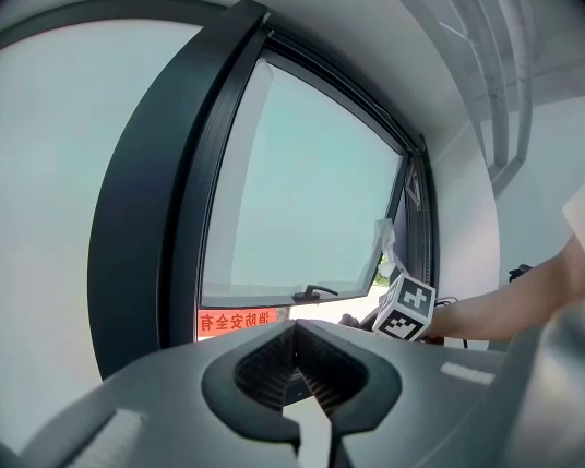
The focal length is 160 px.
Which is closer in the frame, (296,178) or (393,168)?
(296,178)

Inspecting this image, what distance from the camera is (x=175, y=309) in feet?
0.495

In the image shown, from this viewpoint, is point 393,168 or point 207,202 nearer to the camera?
point 207,202

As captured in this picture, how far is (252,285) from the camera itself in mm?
523

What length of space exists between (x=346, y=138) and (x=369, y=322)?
62.3cm

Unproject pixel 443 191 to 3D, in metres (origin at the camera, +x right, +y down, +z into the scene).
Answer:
(0.697, -0.208, 0.589)

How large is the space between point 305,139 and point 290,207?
0.232 meters

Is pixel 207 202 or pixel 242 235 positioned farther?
pixel 242 235

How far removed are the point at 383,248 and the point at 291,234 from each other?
48.3 centimetres

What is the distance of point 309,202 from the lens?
0.555 meters

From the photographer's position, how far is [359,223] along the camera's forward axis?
2.266 ft

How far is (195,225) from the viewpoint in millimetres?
175

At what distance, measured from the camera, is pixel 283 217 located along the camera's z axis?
0.523 m

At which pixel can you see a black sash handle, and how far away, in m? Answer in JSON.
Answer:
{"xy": [313, 291], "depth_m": 0.634}

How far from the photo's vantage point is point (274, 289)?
566 millimetres

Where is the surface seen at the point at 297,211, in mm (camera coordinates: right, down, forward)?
(16, -76, 542)

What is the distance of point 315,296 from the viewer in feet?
2.084

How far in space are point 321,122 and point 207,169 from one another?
1.602 feet
